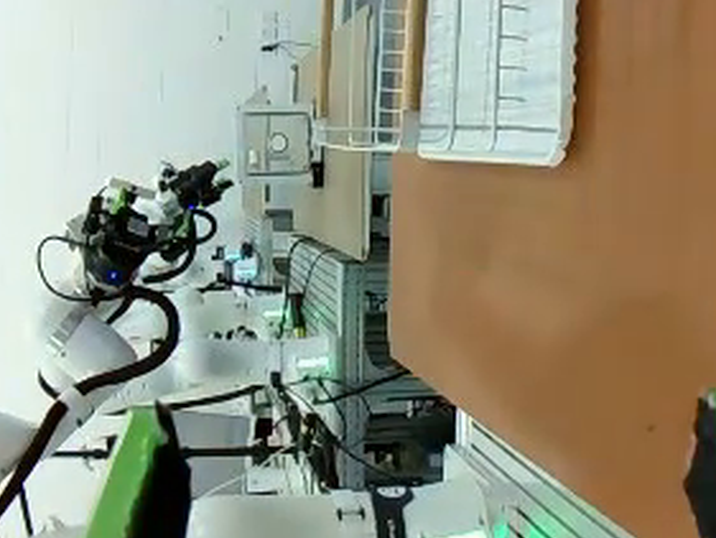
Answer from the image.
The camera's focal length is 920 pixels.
(1) what is distance of pixel (x=625, y=100) to the camera
A: 34.5cm
B: 68.9cm
Solution: B
(2) Next, the distance between pixel (x=625, y=100) and pixel (x=42, y=29).
A: 194.8cm
B: 296.8cm
Solution: B
(3) What's the distance from my viewpoint to pixel (x=6, y=36)?
A: 317.9cm
B: 166.0cm
Solution: A
(4) Give the depth of pixel (x=546, y=235) relative to the camera.
A: 85.0cm
B: 143.9cm
Solution: A
(5) what depth is pixel (x=572, y=447) at
A: 38.5cm
B: 157.3cm
C: 77.9cm
D: 318.0cm
Solution: C
(6) Is it pixel (x=577, y=238) or pixel (x=684, y=1) that's farther from the camera?
A: pixel (x=577, y=238)
B: pixel (x=684, y=1)
Solution: A
